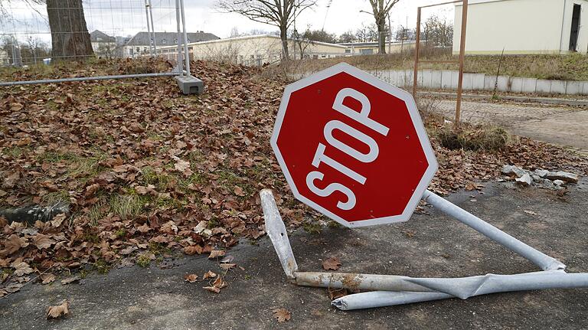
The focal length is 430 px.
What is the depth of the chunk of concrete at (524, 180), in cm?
546.5
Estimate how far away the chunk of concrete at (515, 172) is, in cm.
582.8
